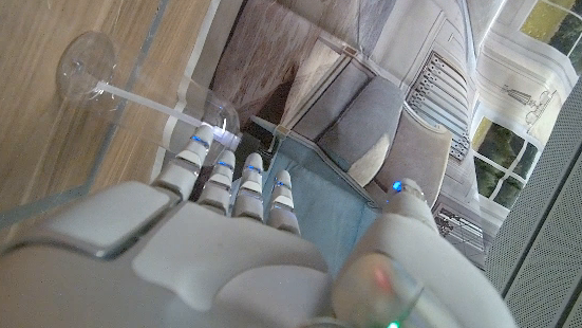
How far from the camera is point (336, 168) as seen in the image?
1.656 feet

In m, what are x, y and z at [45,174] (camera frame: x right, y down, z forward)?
(-0.238, 0.009, 0.220)

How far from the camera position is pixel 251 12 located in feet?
1.366

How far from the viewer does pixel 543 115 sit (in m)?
0.613

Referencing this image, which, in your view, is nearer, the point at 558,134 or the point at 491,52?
the point at 491,52

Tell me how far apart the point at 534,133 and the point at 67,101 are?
93.4 cm

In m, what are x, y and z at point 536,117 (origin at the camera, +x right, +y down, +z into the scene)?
(0.620, -0.108, 0.609)

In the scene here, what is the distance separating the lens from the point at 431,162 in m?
0.510

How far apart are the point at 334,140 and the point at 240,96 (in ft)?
0.663

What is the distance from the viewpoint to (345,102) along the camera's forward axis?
0.448 meters

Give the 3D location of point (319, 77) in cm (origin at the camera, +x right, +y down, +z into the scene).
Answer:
(5.2, -14.8, 43.3)

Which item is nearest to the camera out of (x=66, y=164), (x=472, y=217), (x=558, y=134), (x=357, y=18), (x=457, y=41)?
(x=66, y=164)

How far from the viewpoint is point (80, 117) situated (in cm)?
23.2

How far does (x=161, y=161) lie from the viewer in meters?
0.502

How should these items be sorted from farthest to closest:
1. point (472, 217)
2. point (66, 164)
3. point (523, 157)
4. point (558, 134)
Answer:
point (558, 134)
point (523, 157)
point (472, 217)
point (66, 164)

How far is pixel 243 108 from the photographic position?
0.457 metres

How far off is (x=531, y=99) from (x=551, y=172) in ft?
2.804

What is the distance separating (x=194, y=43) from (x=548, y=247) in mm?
1612

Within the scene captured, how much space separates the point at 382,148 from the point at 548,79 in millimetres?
479

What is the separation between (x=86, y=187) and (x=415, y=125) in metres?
0.562

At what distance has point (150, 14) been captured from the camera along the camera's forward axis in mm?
267

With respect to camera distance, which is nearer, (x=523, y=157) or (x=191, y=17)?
(x=191, y=17)

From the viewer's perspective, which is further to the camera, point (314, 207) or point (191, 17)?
point (314, 207)
